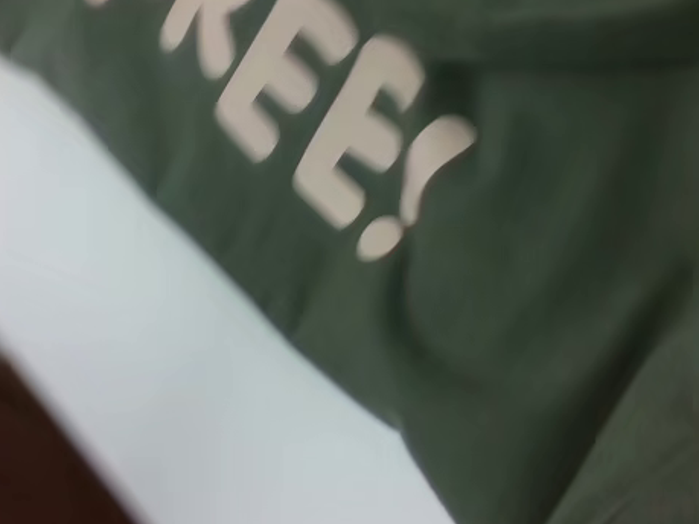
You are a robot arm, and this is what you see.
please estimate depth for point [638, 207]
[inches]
Approximately 8.7 inches.
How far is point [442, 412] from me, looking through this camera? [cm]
23.5 centimeters from the camera.
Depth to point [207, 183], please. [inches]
It's about 11.3 inches away.
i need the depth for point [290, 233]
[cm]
Roughly 27.3 centimeters.
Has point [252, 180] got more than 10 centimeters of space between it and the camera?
yes
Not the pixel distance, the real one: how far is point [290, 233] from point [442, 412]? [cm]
It comes to 7.2 centimeters.
